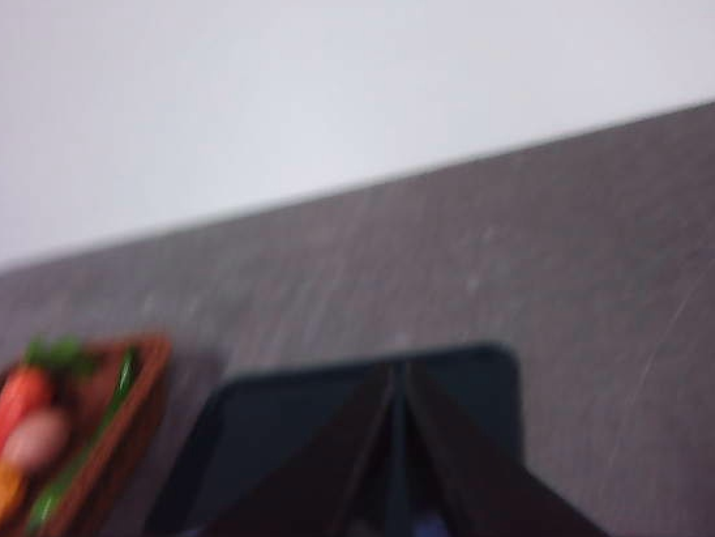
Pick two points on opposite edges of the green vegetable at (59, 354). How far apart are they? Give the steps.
Real span ~ 3.2 cm
Edges: (58, 371), (62, 337)
Span in the image = sqrt((62 - 58)**2 + (371 - 337)**2) = 34 px
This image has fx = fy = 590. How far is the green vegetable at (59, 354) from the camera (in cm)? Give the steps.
Distance from the camera = focal length * real span / span in the image = 590 * 3.2 / 34 = 55.5 cm
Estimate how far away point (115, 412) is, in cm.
49.0
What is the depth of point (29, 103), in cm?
85.9
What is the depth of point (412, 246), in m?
0.650
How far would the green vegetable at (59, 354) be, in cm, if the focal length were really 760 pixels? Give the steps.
Distance from the camera = focal length * real span / span in the image = 760 * 3.2 / 34 = 71.5 cm
